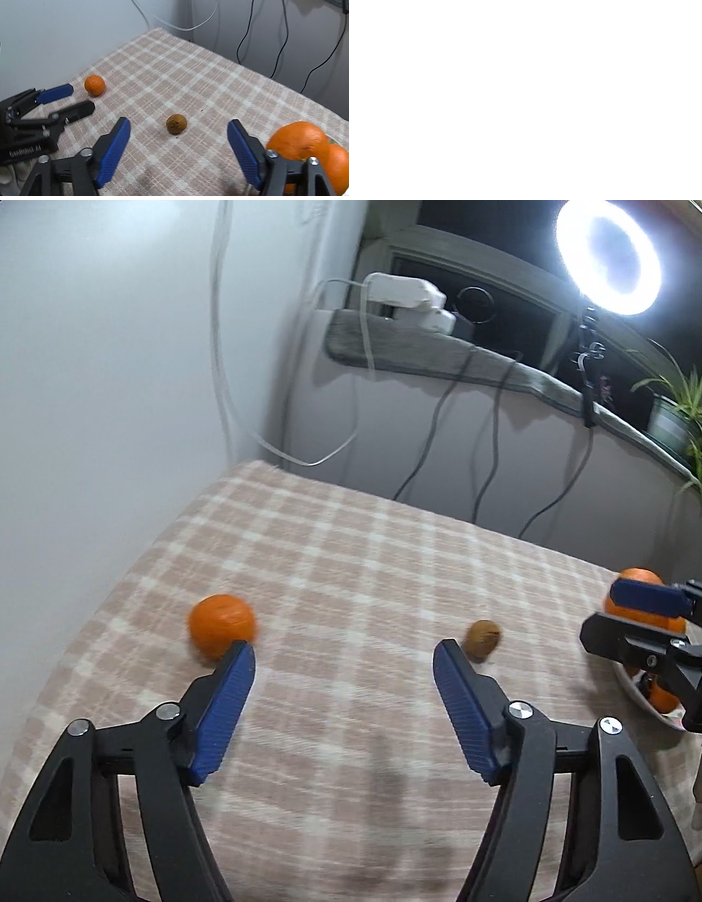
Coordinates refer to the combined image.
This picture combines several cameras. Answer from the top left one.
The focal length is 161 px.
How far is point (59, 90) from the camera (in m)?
0.179
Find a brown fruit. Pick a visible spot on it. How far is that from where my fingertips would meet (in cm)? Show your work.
Where the fingertips would meet: pixel (178, 123), depth: about 12.9 cm
Brown fruit: pixel (177, 124), depth: about 19.8 cm
Forward = object depth - fingertip depth = 19.8 - 12.9 = 6.9 cm
Right of the fingertips: about -0.2 cm
Down from the fingertips: about 2.1 cm
Straight-line distance = sqrt(forward^2 + right^2 + down^2) = sqrt(6.9^2 + (-0.2)^2 + 2.1^2) = 7.2 cm
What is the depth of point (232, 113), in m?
0.224
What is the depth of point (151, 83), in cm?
28.1
